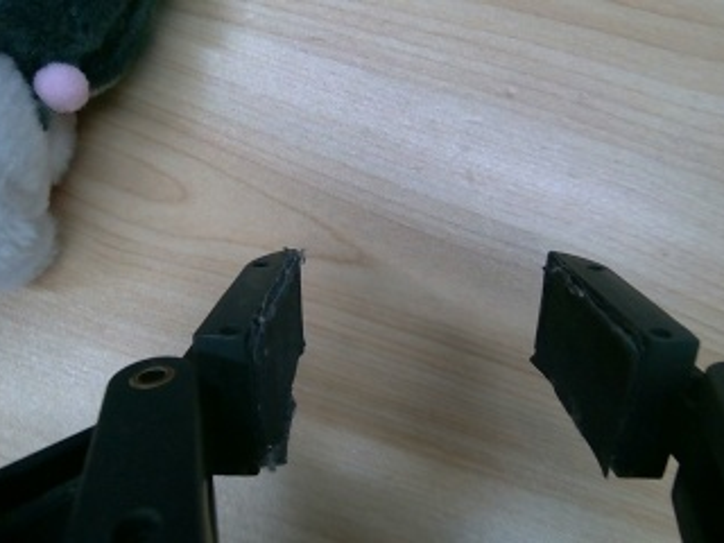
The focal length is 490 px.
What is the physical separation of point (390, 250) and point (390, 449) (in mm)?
50

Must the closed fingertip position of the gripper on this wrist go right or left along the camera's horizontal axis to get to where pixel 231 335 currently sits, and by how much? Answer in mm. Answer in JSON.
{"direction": "left", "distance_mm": 32}

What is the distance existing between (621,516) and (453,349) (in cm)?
5.9

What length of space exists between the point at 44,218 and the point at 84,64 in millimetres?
35

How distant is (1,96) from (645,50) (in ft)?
0.510

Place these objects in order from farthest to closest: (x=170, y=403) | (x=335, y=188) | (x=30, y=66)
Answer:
(x=335, y=188)
(x=30, y=66)
(x=170, y=403)

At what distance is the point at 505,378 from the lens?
12.4 cm

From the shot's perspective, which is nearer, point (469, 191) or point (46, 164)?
point (46, 164)

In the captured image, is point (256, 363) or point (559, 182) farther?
point (559, 182)

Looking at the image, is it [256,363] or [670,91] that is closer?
[256,363]

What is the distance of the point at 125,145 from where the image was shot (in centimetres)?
13.0

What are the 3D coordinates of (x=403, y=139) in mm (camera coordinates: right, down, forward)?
(11, -35, 131)

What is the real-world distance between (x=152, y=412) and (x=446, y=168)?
0.095 meters

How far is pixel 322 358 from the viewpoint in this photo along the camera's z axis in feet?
0.408

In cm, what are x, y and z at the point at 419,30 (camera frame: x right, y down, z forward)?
(1.6, -6.6, 13.4)

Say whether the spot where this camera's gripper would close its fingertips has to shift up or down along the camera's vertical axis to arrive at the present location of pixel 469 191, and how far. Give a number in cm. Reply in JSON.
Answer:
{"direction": "up", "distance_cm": 2.8}

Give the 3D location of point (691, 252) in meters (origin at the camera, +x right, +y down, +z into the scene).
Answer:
(0.088, -0.005, 0.128)

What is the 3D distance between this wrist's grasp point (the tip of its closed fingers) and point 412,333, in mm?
16

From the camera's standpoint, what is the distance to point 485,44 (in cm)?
13.4

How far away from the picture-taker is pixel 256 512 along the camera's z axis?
0.120 meters

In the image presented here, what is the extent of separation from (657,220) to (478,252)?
0.050 metres

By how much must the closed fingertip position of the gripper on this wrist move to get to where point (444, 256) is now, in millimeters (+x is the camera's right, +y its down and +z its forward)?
(8, -10, 15)

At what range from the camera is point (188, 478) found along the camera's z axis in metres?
0.052

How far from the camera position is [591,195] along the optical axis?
12.9 cm

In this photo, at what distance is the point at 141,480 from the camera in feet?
0.170

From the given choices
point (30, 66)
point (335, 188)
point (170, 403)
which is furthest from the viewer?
point (335, 188)

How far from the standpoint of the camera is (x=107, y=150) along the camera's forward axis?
0.130m
